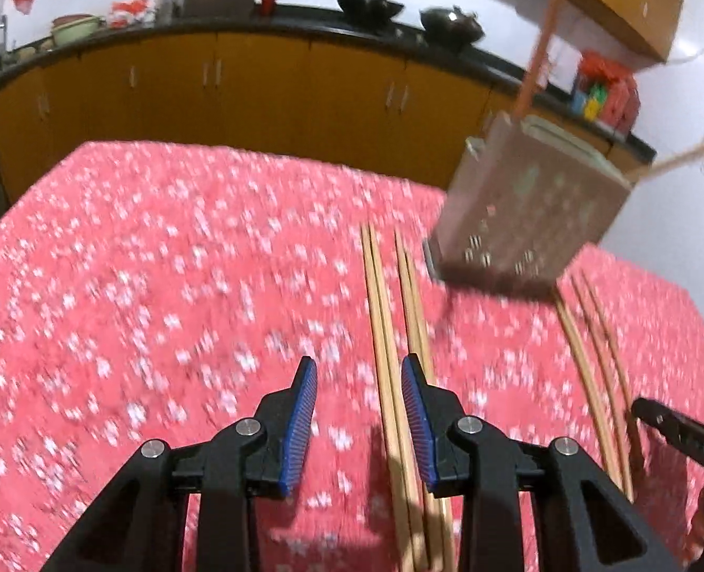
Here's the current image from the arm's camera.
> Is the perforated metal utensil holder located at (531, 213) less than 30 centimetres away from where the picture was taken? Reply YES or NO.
YES
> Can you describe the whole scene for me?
A table covered in a pinkish-red cloth with small white flowers fills most of the view, with thin wooden sticks lying on it near a container that has holes in its side. Black gripper jaws with blue inner pads reach in from the bottom. Behind the table are brown cabinets under a dark counter with pans and other items on it.
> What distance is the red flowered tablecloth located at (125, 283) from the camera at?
approx. 19.2 centimetres
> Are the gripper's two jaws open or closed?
The two jaws are open, with a gap between them.
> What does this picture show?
A black robot gripper is held over a flowered table with chopstick-like sticks and a holder on it, in what looks like a kitchen.
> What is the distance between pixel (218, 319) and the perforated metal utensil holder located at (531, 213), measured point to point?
approx. 23.0 centimetres
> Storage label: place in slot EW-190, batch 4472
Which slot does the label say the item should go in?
Slot EW-190
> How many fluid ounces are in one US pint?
16 fluid ounces
